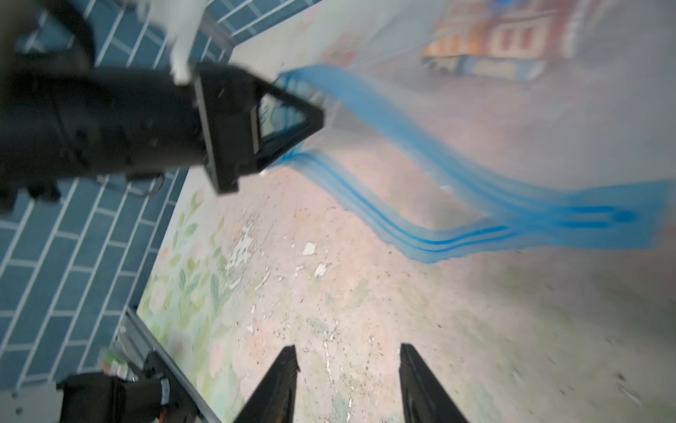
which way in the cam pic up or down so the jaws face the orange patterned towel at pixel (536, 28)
up
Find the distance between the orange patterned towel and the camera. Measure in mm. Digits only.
242
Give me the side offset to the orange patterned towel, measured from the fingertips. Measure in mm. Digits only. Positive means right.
+196
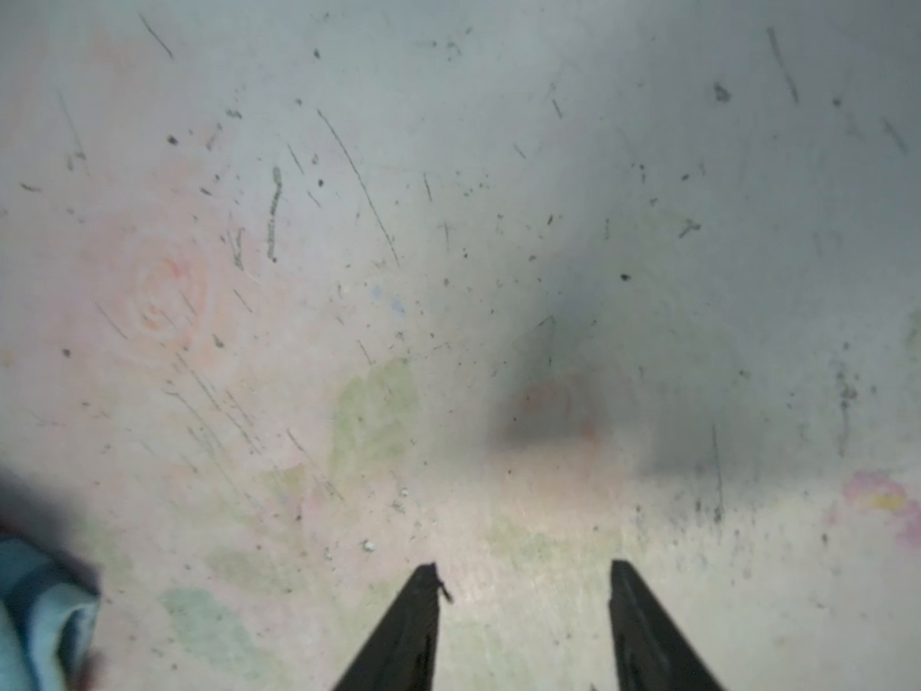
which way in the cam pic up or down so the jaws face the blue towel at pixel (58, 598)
down
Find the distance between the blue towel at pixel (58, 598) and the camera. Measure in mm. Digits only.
162
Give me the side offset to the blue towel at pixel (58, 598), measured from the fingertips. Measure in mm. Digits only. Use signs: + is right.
-192
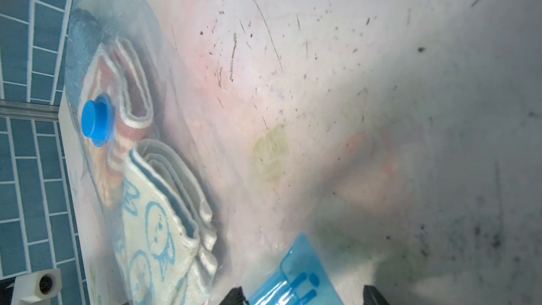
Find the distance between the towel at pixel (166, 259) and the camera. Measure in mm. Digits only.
170
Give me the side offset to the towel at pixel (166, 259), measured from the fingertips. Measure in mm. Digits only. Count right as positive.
-108
